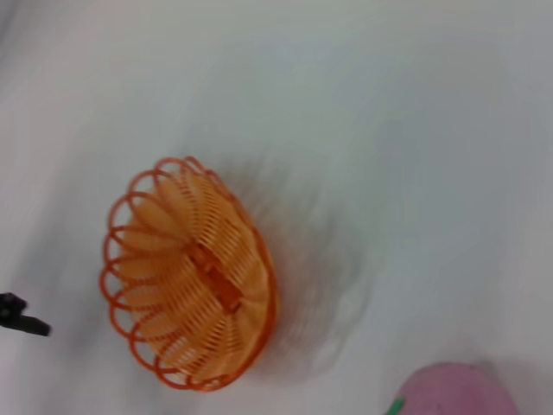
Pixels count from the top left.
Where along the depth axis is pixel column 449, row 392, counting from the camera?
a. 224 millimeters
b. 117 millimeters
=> a
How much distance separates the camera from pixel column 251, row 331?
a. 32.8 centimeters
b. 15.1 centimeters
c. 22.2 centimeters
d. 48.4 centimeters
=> a
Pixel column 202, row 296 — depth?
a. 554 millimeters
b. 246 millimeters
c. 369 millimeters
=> c
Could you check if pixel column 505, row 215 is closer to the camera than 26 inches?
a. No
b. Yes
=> b
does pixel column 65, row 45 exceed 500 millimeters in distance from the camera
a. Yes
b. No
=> a
